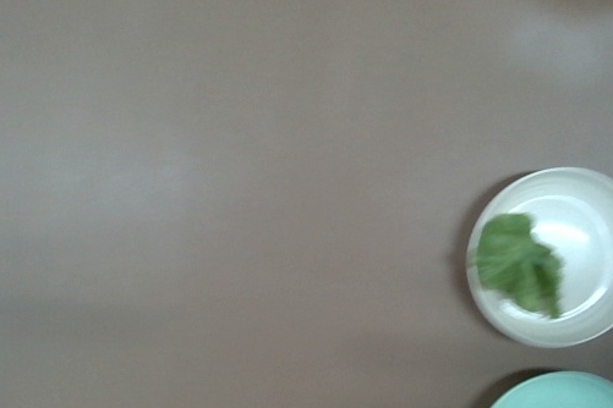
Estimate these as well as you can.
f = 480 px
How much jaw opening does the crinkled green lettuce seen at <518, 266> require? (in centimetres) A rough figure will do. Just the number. 9
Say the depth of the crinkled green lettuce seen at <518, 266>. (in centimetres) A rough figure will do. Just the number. 51
